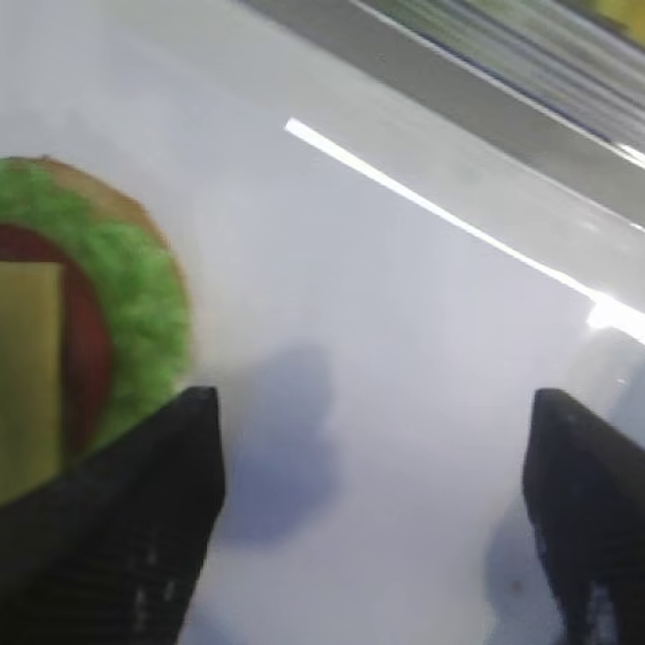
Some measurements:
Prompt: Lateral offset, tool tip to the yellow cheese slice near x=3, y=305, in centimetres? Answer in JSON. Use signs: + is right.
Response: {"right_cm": -10}

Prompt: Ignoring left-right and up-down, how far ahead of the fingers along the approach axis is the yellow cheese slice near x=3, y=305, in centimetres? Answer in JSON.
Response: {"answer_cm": 5}

